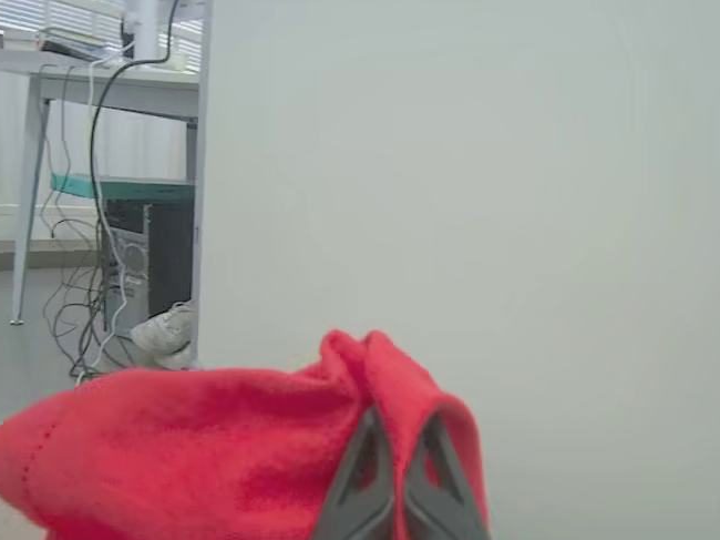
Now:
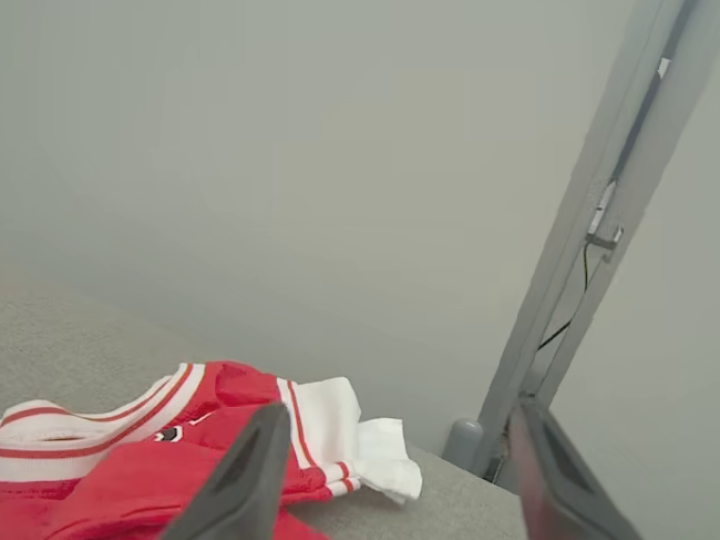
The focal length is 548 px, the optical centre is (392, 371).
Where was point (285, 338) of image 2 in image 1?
[505, 514]
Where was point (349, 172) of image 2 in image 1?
[582, 370]
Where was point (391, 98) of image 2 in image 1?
[627, 310]
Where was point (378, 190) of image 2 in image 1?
[610, 387]
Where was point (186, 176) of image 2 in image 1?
[428, 366]
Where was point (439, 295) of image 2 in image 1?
[673, 488]
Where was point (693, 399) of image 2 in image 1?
out of view
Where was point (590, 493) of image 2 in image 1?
on the gripper
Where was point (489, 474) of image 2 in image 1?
out of view
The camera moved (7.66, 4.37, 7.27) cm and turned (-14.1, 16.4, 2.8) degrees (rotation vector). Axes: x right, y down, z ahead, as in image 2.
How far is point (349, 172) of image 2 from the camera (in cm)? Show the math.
In image 1: (582, 370)
Lens distortion: small
Without the rotation = (582, 370) rotated by (14.1, -16.4, -2.8) degrees = (417, 230)
Shift in x = 417 - 349 = 68 px
Pixels from centre = 417 - 392 = 25 px
Depth = (focal length · move right - pixels from centre · move ahead) / shift = (548 · 7.66 - 25 · 7.27) / 68 = (4197.68 - 181.75) / 68 = 4015.93 / 68 = 59.1 cm
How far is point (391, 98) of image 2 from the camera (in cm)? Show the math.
In image 1: (627, 310)
Lens distortion: small
Without the rotation = (627, 310) rotated by (14.1, -16.4, -2.8) degrees = (459, 169)
Shift in y = 169 - 98 = 71 px
Pixels from centre = 169 - 371 = -202 px
Depth = (focal length · move down - pixels from centre · move ahead) / shift = (548 · 4.37 - (-202) · 7.27) / 71 = (2394.76 - (-1468.54)) / 71 = 3863.3 / 71 = 54.4 cm
